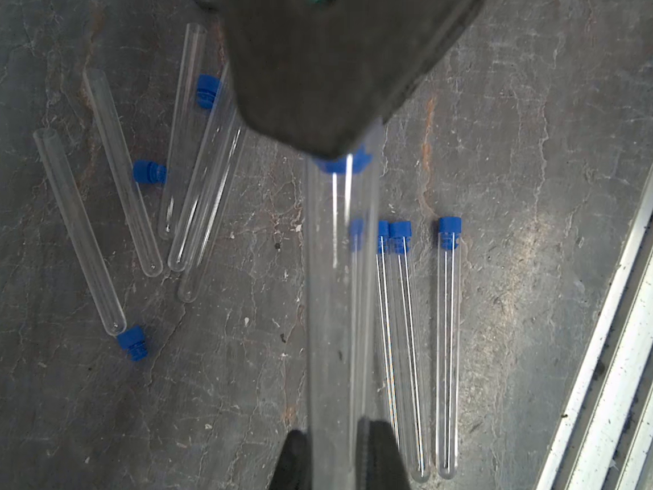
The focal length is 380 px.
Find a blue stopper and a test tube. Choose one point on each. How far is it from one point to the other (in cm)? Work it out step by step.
Blue stopper: pixel (133, 340), depth ≈ 25.6 cm
Test tube: pixel (107, 122), depth ≈ 28.5 cm
Offset in the image plane ≈ 15.0 cm
Depth offset = 28.5 - 25.6 = 2.9 cm
Straight-line distance = sqrt(offset in the image plane^2 + depth offset^2) = sqrt(15.0^2 + 2.9^2) = 15.3 cm
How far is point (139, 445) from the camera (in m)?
0.261
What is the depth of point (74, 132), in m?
0.287
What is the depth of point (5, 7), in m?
0.300
